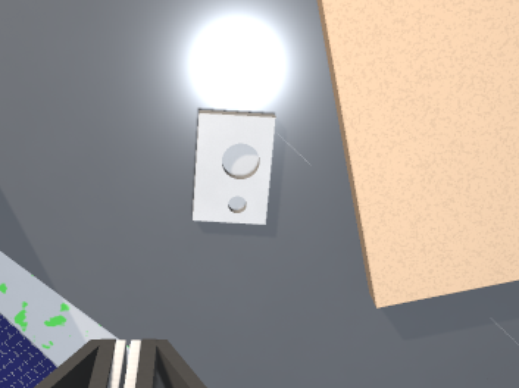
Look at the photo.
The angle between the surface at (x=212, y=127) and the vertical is 90 degrees.
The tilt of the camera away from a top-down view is 22 degrees.
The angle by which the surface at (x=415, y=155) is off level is 0 degrees.
